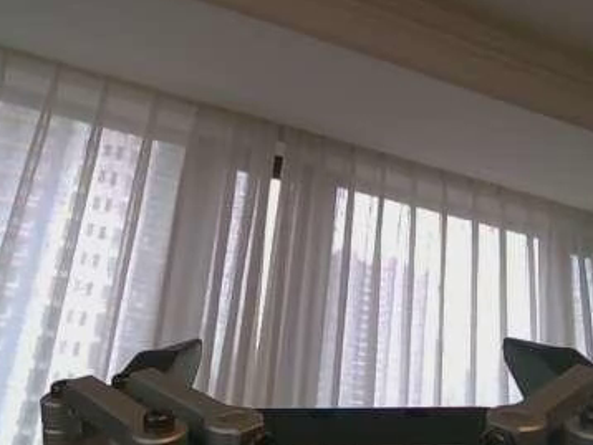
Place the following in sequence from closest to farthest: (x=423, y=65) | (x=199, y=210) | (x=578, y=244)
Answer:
(x=423, y=65)
(x=199, y=210)
(x=578, y=244)

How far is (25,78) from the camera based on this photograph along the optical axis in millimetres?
2545

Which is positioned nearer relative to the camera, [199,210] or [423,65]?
[423,65]

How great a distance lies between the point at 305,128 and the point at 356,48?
2.403 ft

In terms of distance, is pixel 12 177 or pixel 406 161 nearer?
pixel 12 177

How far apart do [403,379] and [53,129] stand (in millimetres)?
1779

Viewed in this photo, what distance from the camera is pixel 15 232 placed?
2.40 metres

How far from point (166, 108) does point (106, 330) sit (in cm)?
93.7

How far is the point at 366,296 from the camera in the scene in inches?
114.49

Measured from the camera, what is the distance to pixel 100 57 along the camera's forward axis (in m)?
2.39

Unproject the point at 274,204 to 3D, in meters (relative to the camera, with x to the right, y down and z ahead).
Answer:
(-0.096, -0.082, 2.859)

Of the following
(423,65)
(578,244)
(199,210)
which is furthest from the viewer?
(578,244)

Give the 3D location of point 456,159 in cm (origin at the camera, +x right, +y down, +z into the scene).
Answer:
(70.6, -27.9, 285.7)

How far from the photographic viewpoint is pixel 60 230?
2459 mm

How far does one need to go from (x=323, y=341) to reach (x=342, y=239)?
466 mm

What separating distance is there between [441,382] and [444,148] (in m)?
1.05

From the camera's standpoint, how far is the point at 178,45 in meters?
2.21

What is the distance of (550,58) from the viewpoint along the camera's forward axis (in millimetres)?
2327

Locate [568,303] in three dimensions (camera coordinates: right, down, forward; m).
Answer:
(1.405, 0.418, 3.327)

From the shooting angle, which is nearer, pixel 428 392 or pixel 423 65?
pixel 423 65

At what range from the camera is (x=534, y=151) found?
2625 mm

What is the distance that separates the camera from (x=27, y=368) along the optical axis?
7.560 ft

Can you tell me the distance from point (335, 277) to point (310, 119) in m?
0.70
